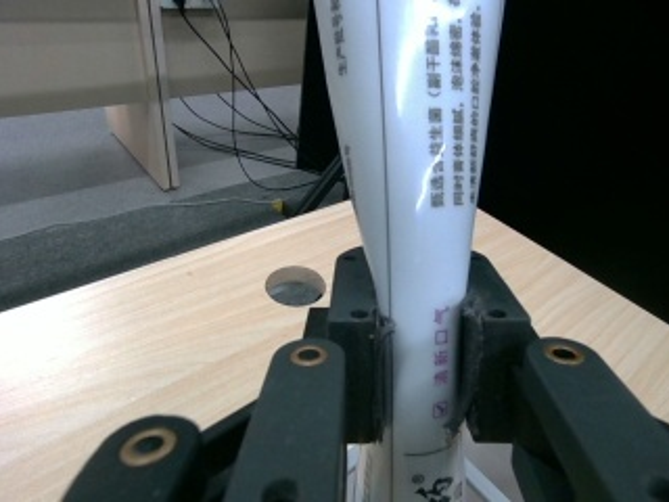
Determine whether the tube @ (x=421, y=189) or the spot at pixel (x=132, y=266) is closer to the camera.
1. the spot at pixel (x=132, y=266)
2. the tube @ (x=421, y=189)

2

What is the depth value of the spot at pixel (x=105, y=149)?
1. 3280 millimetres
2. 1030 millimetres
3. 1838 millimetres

3

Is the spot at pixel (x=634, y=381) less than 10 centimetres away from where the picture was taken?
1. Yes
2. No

2

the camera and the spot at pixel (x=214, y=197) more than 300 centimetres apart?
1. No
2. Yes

1

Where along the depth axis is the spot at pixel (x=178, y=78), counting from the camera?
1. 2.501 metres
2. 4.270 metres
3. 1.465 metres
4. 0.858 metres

3

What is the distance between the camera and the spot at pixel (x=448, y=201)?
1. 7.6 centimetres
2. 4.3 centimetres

1

